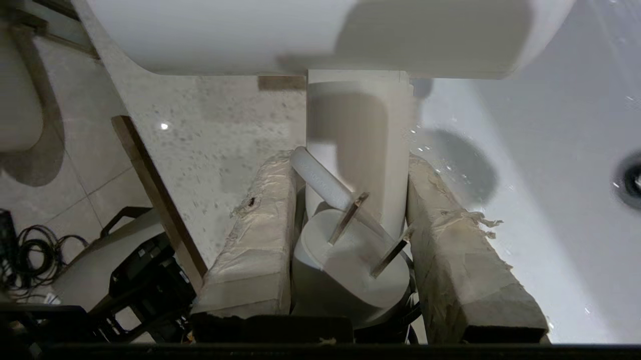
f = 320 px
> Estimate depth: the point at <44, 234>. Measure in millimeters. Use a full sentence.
The camera sees the point at <44, 234> at a depth of 1388 millimetres.
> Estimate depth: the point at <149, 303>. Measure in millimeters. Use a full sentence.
The camera sees the point at <149, 303> at a depth of 982 millimetres.
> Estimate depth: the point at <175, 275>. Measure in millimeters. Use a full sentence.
The camera sees the point at <175, 275> at a depth of 962 millimetres.
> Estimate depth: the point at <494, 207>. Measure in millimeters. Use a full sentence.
The camera sees the point at <494, 207> at a depth of 311 millimetres.
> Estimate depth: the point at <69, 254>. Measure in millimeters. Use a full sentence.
The camera sees the point at <69, 254> at a depth of 1373 millimetres.
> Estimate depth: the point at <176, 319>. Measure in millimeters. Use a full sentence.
The camera sees the point at <176, 319> at a depth of 988 millimetres.
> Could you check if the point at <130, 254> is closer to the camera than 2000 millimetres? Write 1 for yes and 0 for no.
1
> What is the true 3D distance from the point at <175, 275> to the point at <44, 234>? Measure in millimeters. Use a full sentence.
Measured point to point, the point at <175, 275> and the point at <44, 234> are 887 millimetres apart.
